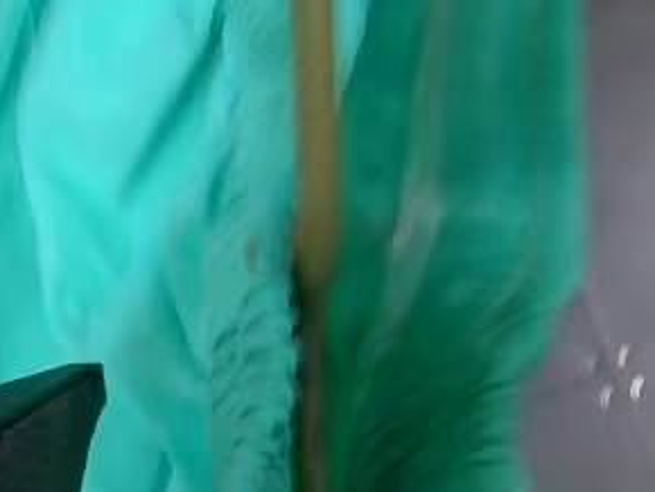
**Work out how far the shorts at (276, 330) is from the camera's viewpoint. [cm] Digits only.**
8.9

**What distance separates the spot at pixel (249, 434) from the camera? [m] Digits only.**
0.086

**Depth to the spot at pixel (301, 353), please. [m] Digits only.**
0.094

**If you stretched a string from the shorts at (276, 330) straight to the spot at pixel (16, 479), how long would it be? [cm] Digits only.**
2.8

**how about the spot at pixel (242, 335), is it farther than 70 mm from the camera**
Yes.

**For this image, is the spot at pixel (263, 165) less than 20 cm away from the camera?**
Yes.

